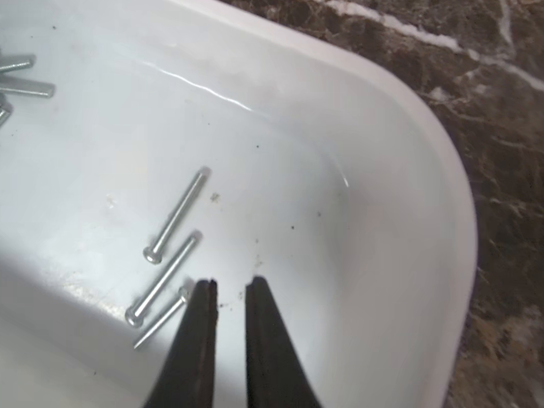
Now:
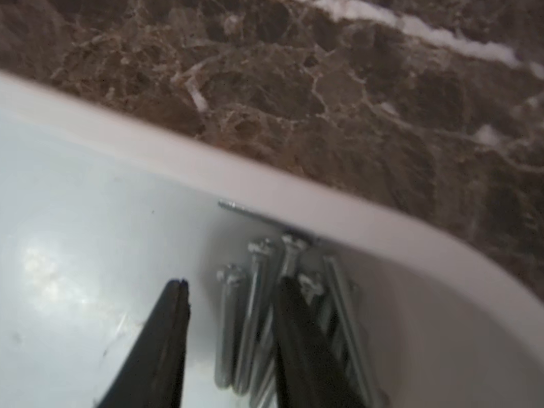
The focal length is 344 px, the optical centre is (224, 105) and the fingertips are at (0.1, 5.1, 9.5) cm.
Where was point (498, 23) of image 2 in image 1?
[447, 23]
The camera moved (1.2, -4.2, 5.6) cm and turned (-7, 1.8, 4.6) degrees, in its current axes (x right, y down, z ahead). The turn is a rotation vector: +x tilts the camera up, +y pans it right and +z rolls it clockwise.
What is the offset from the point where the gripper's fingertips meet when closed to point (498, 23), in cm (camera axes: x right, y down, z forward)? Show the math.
Same point in image 1: (447, 23)
Lens distortion: small
With the camera's turn undone = (447, 23) rotated by (7, -1.8, -4.6) degrees = (431, -39)
Disparity in x = 431 − 498 = -67 px
Pixels from centre = 431 − 224 = 207 px
Depth = (focal length × move right − pixels from centre × move ahead) / disparity = (344 × 1.2 − 207 × 5.6) / (-67) = (412.8 − 1159.2) / (-67) = -746.4 / (-67) = 11.1 cm
Right of the camera ≈ 8.9 cm
Down from the camera ≈ -2.5 cm
Offset = (right, down, depth) − fingertips = (8.9, -2.5, 11.1) − (0.1, 5.1, 9.5) = (8.8, -7.6, 1.6) cm
Between the fingers? no
